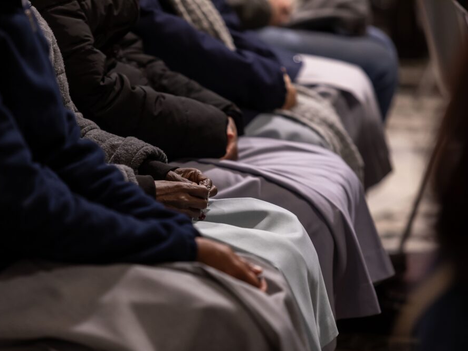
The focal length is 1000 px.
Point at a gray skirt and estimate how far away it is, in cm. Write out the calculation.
Location: (315, 209)
Opposite edges: (240, 138), (378, 312)
Span in pixels = √((378 - 240)² + (312 - 138)²) = 222 px
Physical span ≈ 47.6 cm
Distance = focal length × physical span / span in pixels = 1000 × 47.6 / 222 = 214.4 cm
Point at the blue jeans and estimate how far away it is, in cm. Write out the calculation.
Location: (347, 51)
Opposite edges: (265, 27), (398, 74)
Span in pixels = √((398 - 265)² + (74 - 27)²) = 141 px
Physical span ≈ 50.0 cm
Distance = focal length × physical span / span in pixels = 1000 × 50.0 / 141 = 354.6 cm
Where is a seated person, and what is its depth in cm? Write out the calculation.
Location: (222, 215)
Opposite edges: (34, 12), (336, 331)
Span in pixels = √((336 - 34)² + (331 - 12)²) = 439 px
Physical span ≈ 84.0 cm
Distance = focal length × physical span / span in pixels = 1000 × 84.0 / 439 = 191.3 cm
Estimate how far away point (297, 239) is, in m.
1.89
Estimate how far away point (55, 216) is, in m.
1.60
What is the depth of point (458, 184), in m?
1.43
